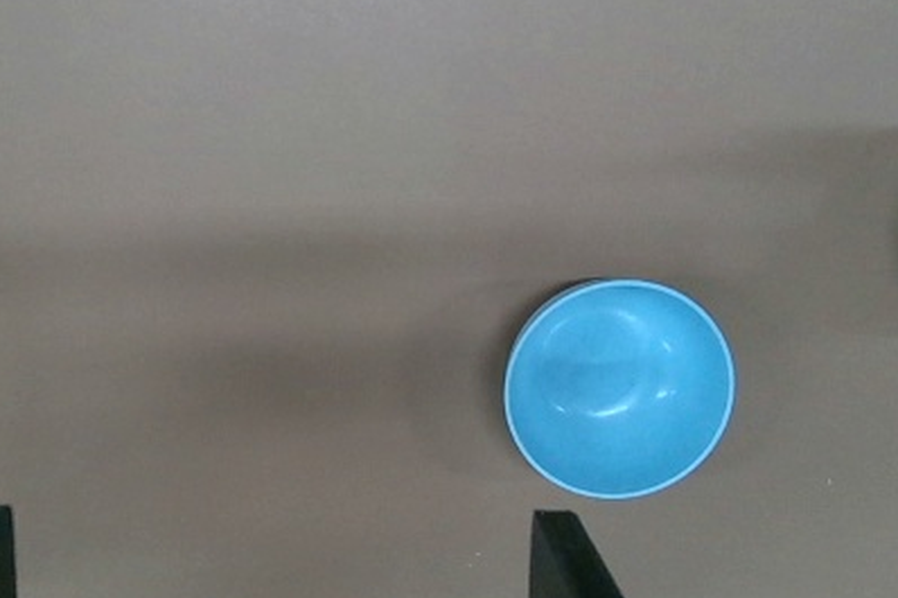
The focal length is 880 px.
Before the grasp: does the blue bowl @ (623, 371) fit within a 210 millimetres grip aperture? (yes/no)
Yes
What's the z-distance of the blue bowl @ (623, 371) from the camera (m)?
0.551 metres
